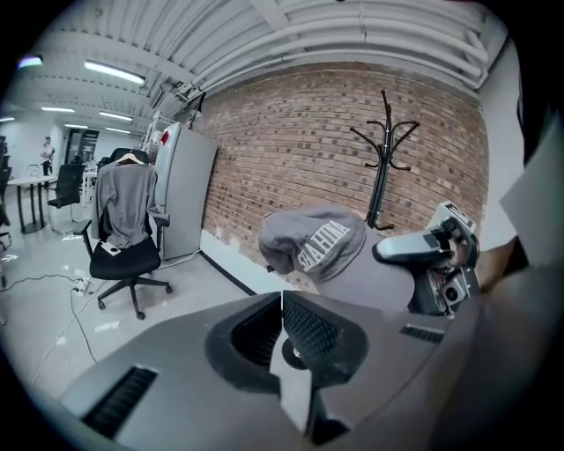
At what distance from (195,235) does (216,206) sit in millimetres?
507

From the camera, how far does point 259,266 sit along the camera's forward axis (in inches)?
50.16

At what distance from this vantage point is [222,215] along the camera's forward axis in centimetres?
150.4

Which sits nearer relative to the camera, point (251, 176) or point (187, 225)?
point (251, 176)

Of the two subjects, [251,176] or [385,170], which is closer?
[385,170]

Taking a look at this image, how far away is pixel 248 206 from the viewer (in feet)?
4.304

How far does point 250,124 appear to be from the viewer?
1256mm

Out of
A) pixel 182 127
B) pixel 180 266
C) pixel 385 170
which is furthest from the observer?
pixel 180 266

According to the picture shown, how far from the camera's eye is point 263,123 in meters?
1.181

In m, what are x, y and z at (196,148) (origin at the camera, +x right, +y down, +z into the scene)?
(-0.945, -0.848, 1.215)

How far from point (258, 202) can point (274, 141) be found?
605 millimetres

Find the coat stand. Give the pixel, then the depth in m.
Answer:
(381,168), 0.543 m

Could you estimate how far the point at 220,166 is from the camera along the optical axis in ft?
4.894

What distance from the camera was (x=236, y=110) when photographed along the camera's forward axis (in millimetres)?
1353

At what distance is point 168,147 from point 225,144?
0.667 meters

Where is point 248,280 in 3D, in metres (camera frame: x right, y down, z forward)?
(-0.359, 0.598, 1.327)

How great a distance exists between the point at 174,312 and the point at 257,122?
6.529 feet

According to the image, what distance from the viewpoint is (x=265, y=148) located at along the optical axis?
118.7 cm
